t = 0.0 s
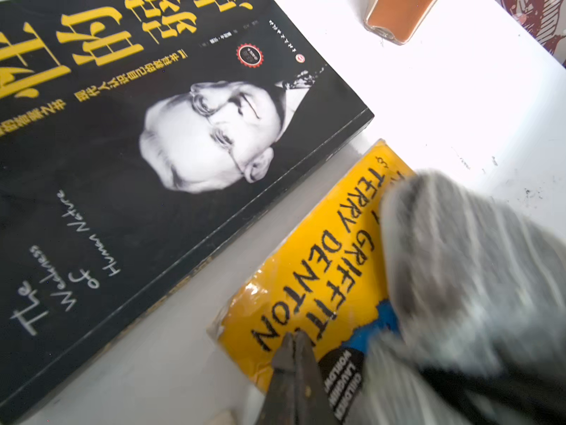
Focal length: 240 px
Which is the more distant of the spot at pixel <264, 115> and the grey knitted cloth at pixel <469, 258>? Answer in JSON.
{"value": "spot at pixel <264, 115>"}
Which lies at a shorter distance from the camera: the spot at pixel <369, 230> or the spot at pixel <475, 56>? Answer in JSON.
{"value": "spot at pixel <369, 230>"}
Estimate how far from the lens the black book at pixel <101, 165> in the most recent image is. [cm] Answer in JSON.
{"value_cm": 10.0}
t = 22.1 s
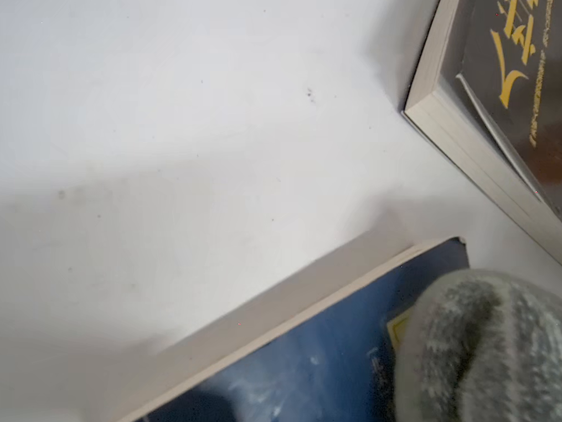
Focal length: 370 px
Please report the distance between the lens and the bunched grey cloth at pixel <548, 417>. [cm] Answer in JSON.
{"value_cm": 9.2}
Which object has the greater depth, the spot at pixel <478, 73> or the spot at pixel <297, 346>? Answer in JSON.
{"value": "spot at pixel <478, 73>"}
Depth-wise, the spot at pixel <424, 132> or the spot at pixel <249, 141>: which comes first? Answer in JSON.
{"value": "spot at pixel <249, 141>"}
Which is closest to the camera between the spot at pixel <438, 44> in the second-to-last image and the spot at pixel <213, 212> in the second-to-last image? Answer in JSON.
{"value": "spot at pixel <213, 212> in the second-to-last image"}
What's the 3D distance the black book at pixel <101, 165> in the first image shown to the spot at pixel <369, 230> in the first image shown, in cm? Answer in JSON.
{"value_cm": 11.7}
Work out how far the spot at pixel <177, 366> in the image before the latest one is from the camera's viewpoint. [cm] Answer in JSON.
{"value_cm": 9.9}
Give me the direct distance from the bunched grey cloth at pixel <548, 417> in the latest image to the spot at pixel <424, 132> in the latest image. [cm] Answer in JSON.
{"value_cm": 11.1}
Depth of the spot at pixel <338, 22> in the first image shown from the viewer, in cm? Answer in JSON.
{"value_cm": 17.0}
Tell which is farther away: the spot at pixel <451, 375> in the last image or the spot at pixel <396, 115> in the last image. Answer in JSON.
{"value": "spot at pixel <396, 115> in the last image"}
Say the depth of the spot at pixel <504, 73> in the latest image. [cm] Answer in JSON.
{"value_cm": 17.4}
